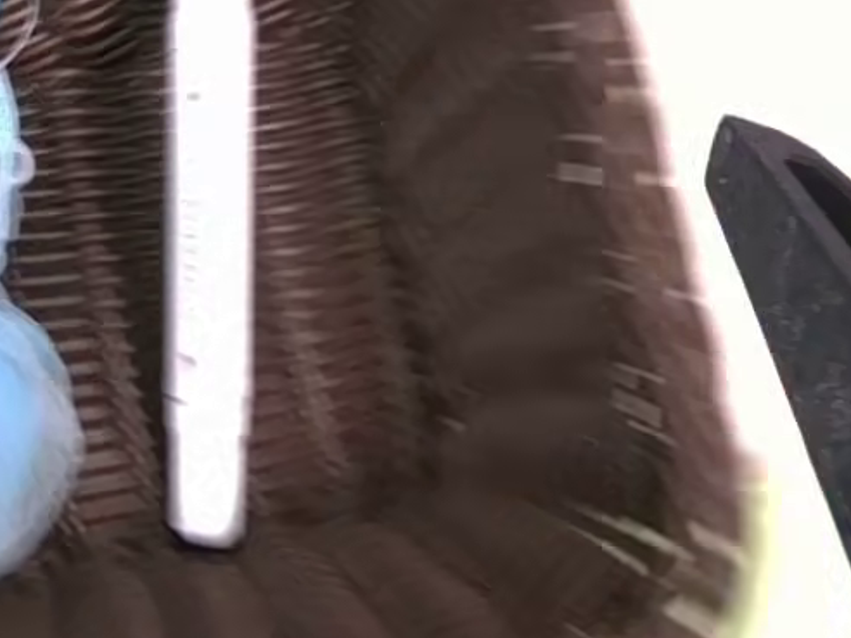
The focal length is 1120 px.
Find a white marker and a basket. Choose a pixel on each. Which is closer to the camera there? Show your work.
White marker: pixel (211, 11), depth ≈ 25.6 cm
Basket: pixel (457, 602), depth ≈ 21.9 cm
Comparison: 21.9 < 25.6
Answer: basket
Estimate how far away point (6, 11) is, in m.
0.28
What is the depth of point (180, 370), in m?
0.26
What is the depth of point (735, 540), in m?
0.20
